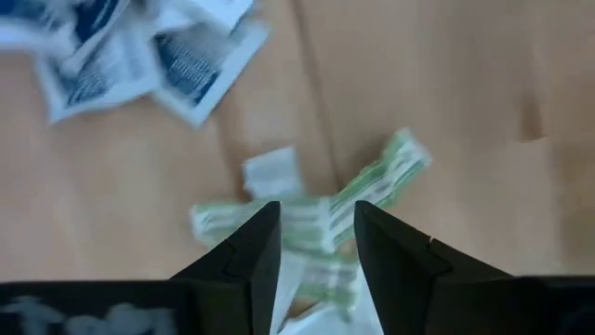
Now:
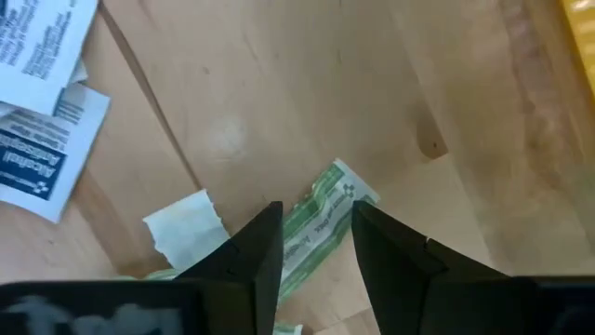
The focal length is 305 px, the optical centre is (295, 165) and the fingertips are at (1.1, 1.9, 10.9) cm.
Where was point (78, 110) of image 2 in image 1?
[244, 36]
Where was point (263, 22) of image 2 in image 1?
out of view
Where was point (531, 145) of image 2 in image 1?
out of view
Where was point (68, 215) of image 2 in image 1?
[206, 125]
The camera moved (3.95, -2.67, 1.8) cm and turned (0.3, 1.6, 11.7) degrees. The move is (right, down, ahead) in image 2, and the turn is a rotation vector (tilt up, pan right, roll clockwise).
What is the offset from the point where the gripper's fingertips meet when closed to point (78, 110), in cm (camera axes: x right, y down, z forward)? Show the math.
In image 1: (244, 36)
Lens distortion: small
Corrected for the turn = (244, 36) rotated by (-0.3, -1.6, -11.7) degrees = (210, 51)
Shift in x = 210 - 78 = 132 px
Pixels from centre = 210 - 295 = -85 px
Depth = (focal length * move right - pixels from centre * move ahead) / shift = (305 * 3.95 - (-85) * 1.8) / 132 = (1204.75 - (-153)) / 132 = 1357.75 / 132 = 10.3 cm
Right of the camera ~ -7.5 cm
Down from the camera ~ -1.9 cm
From the fingertips = (right, down, depth) - fingertips = (-7.5, -1.9, 10.3) - (1.1, 1.9, 10.9) = (-8.6, -3.8, -0.6) cm
If I closed now, would that point be between the fingertips? no
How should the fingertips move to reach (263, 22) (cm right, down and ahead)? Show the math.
In image 1: out of view, so can't triangulate
Depth by eye ~ 10.1 cm
Right of the camera = (x - centre x) * depth / focal length = (263 - 295) * 10.1 / 305 = -1.1 cm
Down from the camera = (y - centre y) * depth / focal length = (22 - 165) * 10.1 / 305 = -4.7 cm
From the fingertips = (right, down, depth) - fingertips = (-1.1, -4.7, 10.1) - (1.1, 1.9, 10.9) = (-2.2, -6.6, -0.8) cm
If I closed now, would that point be between the fingertips? no
